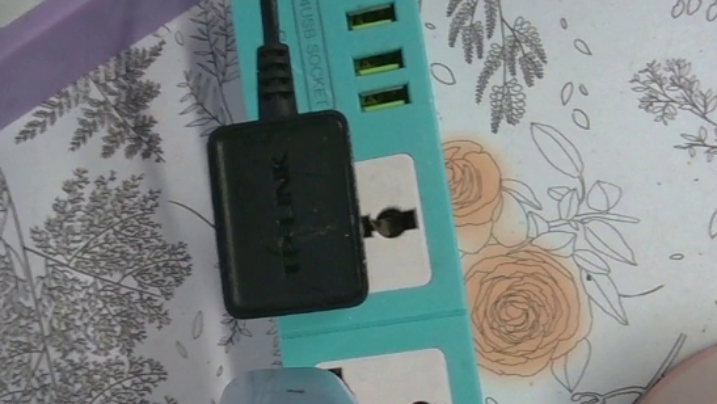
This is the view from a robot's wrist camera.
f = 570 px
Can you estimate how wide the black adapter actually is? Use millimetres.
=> 25
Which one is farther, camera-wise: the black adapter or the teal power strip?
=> teal power strip
